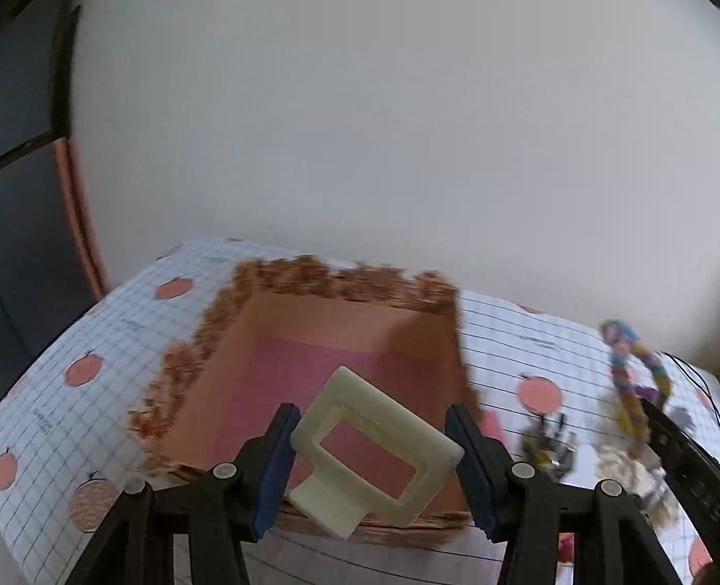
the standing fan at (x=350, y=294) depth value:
not in view
the surface at (x=497, y=560) camera depth:
17 centimeters
open cardboard box in frame:
1
